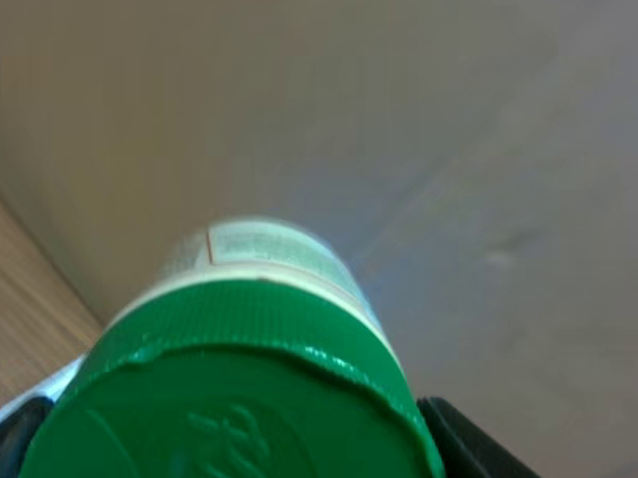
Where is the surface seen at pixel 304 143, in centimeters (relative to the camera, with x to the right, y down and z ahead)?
(-0.8, -4.7, 25.6)

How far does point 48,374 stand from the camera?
11.28 inches

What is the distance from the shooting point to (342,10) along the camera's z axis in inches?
9.11

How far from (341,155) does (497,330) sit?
4.14 inches

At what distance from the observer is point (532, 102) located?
209 millimetres

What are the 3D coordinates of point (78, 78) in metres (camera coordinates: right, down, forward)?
(-0.157, -0.105, 0.316)

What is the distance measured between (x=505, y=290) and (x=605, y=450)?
0.077 metres

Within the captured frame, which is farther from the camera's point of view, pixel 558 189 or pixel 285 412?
pixel 558 189

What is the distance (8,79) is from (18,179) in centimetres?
7.4

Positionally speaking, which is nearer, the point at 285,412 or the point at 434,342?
the point at 285,412

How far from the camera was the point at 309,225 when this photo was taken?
0.266 metres

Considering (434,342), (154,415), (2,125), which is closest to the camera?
(154,415)

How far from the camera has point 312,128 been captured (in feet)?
0.828

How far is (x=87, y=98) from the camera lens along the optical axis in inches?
12.45

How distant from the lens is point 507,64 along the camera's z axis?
0.686 ft

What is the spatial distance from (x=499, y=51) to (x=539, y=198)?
6.0cm

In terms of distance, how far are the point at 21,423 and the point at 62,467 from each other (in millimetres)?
12

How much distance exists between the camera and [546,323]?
228mm

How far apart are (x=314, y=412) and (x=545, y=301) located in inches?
7.19

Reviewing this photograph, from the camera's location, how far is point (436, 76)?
0.727 feet

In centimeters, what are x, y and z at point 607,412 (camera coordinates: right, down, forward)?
(11.7, 7.1, 22.7)

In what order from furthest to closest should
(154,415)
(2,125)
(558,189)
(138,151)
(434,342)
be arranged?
(2,125)
(138,151)
(434,342)
(558,189)
(154,415)
